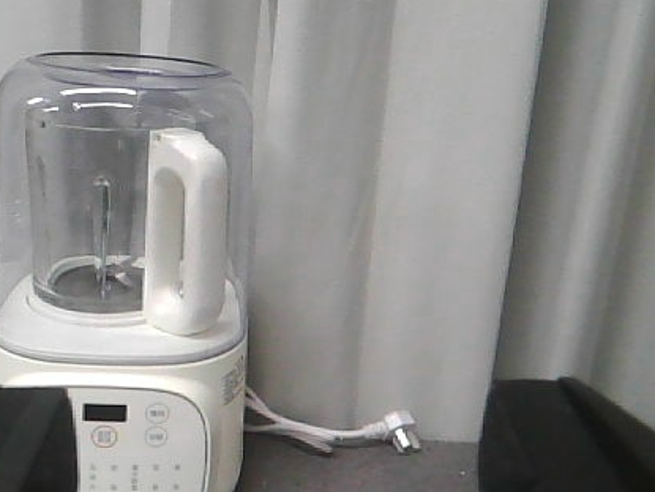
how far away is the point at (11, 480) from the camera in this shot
About 8.5 centimetres.

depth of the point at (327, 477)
About 72.0 centimetres.

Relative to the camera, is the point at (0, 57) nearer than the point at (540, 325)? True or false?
True.

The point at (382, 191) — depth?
About 74.5 centimetres.

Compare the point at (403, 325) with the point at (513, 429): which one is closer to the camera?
The point at (513, 429).

